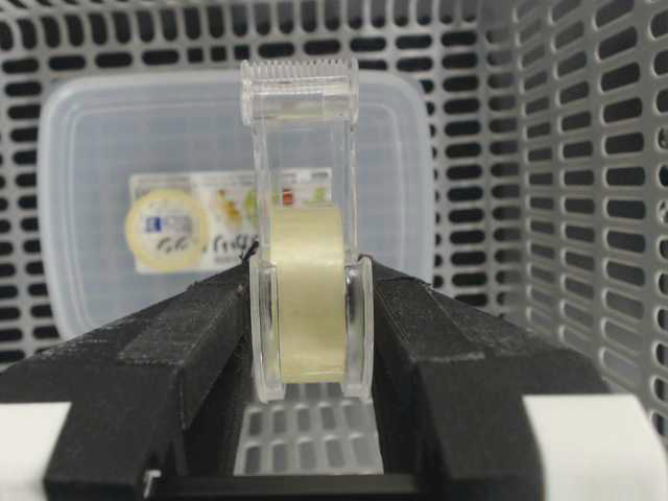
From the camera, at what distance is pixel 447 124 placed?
1.454 feet

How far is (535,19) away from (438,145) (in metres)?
0.10

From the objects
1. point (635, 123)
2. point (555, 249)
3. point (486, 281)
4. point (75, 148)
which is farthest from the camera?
point (486, 281)

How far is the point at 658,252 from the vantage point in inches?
12.04

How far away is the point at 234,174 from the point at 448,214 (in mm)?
159

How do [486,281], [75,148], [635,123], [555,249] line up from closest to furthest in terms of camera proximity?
[635,123] → [75,148] → [555,249] → [486,281]

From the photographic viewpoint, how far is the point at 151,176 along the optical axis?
352 mm

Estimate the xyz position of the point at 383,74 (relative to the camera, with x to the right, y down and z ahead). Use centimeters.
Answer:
(3.3, -9.1, 35.4)

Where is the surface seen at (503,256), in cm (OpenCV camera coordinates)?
(12.4, 0.7, 45.3)

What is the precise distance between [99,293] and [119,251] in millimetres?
27

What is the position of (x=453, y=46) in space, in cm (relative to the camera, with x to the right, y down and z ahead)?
(8.7, -13.2, 43.8)

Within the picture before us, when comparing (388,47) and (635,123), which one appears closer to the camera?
(635,123)

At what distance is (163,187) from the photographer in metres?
0.35

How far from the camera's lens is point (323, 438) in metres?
0.40

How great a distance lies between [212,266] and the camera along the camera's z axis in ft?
1.18

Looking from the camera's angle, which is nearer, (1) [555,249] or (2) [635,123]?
(2) [635,123]

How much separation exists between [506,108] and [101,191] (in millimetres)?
260

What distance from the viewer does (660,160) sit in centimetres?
29.6

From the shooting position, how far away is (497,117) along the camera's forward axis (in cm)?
43.9

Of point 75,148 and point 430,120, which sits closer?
point 75,148

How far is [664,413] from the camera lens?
313 mm

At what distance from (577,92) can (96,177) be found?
0.869 ft

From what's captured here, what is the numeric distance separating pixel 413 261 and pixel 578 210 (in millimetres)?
99
